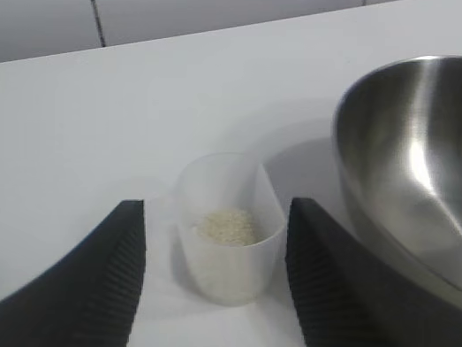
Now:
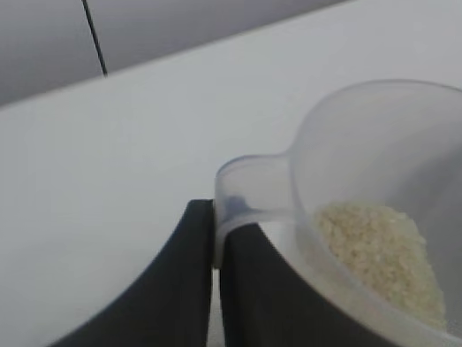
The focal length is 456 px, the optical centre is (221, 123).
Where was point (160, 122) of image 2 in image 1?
[127, 96]
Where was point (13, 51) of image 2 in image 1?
[35, 25]
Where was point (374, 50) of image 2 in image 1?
[301, 64]
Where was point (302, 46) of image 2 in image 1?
[249, 53]
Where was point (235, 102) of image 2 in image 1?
[184, 89]
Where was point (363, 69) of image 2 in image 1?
[287, 77]
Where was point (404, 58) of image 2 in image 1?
[321, 73]
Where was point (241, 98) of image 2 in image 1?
[190, 87]
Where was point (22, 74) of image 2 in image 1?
[40, 43]
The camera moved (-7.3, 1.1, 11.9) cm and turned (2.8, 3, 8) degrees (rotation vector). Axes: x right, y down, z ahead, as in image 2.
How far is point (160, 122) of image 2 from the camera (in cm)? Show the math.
Match in image 1: (127, 96)
Lens distortion: small
Without the rotation = (127, 96) rotated by (-2.8, -3, -8) degrees = (101, 133)
Shift in x = 101 - 160 = -59 px
Pixels from centre = 101 - 221 = -120 px
Depth = (focal length * move right - pixels from centre * move ahead) / shift = (456 * (-7.3) - (-120) * 11.9) / (-59) = (-3328.8 - (-1428)) / (-59) = -1900.8 / (-59) = 32.2 cm
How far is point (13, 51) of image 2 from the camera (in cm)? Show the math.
Match in image 1: (35, 25)
Lens distortion: small
Without the rotation = (35, 25) rotated by (-2.8, -3, -8) degrees = (-2, 75)
Shift in y = 75 - 51 = 24 px
Pixels from centre = 75 - 123 = -48 px
Depth = (focal length * move down - pixels from centre * move ahead) / shift = (456 * 1.1 - (-48) * 11.9) / 24 = (501.6 - (-571.2)) / 24 = 1072.8 / 24 = 44.7 cm
